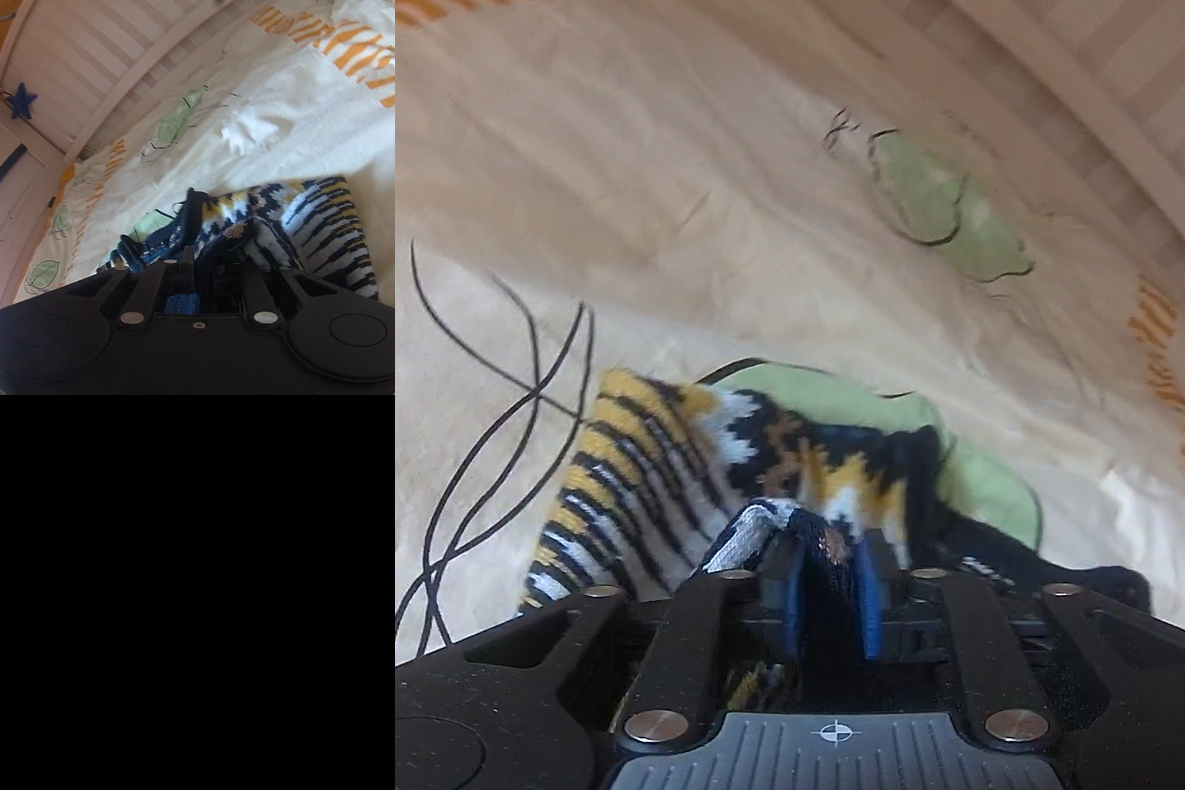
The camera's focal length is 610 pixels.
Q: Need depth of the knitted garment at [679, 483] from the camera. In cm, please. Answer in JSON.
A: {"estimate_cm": 18.3}
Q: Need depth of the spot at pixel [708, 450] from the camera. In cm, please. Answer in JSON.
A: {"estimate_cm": 20.4}
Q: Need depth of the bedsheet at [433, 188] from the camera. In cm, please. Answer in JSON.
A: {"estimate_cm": 20.5}
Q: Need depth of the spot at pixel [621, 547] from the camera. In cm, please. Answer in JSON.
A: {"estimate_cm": 15.7}
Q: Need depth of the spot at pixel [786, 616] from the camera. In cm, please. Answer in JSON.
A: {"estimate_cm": 9.3}
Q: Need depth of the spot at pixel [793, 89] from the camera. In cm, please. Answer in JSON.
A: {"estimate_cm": 52.2}
